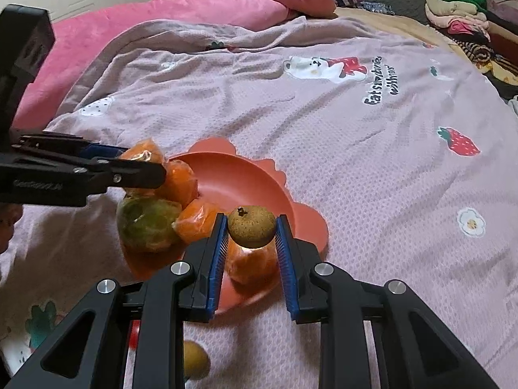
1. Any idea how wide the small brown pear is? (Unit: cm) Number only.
2.2
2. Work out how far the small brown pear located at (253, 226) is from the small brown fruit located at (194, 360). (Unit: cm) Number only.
9.3
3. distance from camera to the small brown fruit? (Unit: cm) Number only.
10.6
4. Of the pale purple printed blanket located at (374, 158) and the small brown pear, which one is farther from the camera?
pale purple printed blanket
